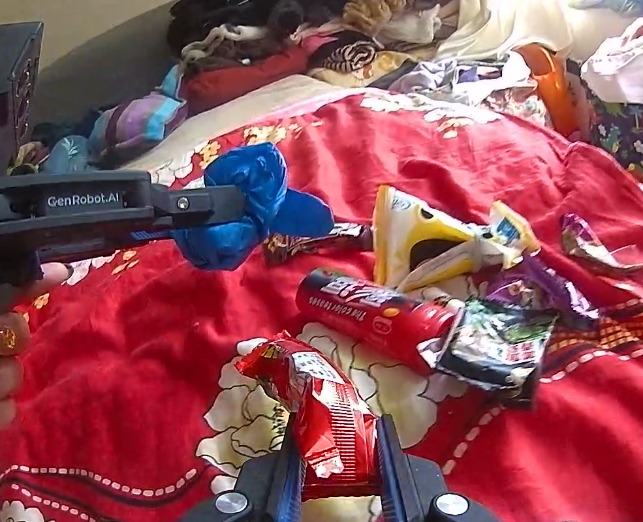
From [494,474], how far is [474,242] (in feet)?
0.47

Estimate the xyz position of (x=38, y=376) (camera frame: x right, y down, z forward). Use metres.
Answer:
(-0.257, 0.090, 0.284)

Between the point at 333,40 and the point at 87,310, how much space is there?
1.57m

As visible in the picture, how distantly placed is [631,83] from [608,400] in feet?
3.35

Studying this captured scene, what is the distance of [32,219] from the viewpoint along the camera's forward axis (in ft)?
0.33

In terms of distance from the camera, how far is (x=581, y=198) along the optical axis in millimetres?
261

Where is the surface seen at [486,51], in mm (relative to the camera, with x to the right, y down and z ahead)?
(628, -867, 1348)

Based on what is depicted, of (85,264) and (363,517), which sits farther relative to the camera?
(85,264)

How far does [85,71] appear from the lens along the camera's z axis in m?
1.69

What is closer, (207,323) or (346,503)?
(346,503)

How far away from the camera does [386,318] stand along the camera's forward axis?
0.19 m

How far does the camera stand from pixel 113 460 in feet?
0.64

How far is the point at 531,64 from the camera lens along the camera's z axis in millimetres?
1248

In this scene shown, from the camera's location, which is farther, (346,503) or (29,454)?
(29,454)

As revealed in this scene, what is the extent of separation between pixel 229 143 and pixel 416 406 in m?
0.53

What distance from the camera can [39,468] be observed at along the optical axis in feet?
0.65

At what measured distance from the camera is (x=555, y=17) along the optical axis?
3.903 ft

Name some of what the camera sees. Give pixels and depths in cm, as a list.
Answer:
- red tube-shaped packet (376,318): 19.6 cm
- red floral bedspread (638,422): 13.1 cm
- yellow-and-white package (442,246): 24.2 cm
- dark green-and-black wrapper (501,344): 17.1 cm
- crumpled red snack wrapper (328,415): 9.6 cm
